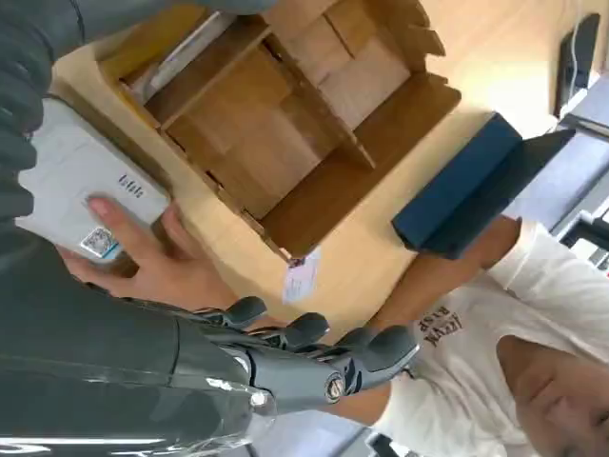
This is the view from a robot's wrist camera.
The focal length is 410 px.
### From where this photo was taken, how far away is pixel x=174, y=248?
~37.6cm

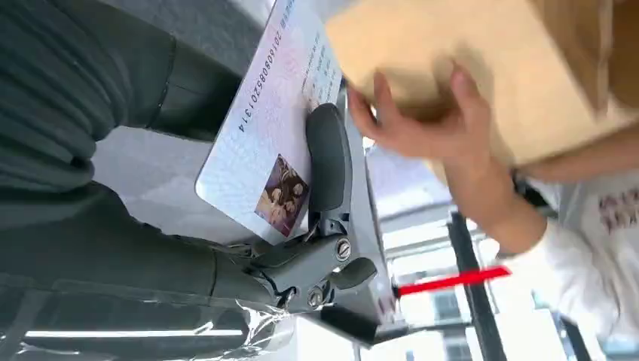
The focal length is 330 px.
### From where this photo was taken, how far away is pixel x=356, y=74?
~28.4cm

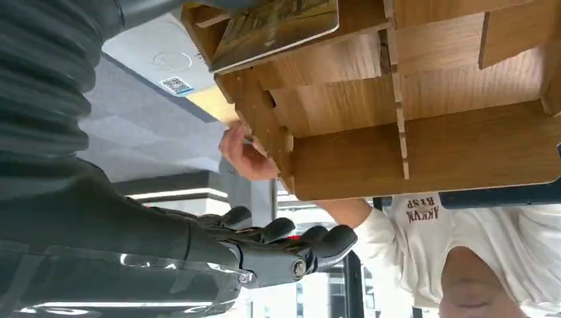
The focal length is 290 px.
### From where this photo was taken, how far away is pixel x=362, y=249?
~77.6cm

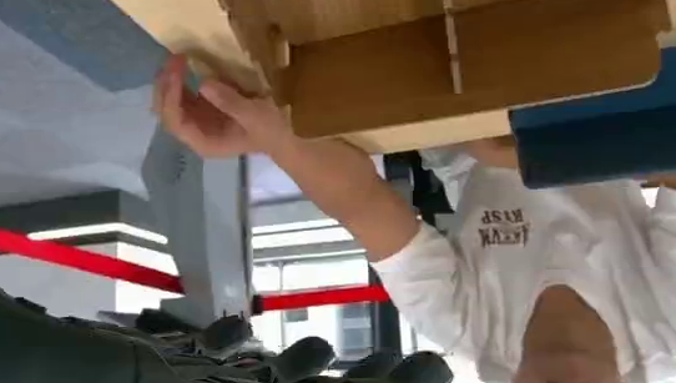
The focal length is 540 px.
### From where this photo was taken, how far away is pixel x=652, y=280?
~74.8cm

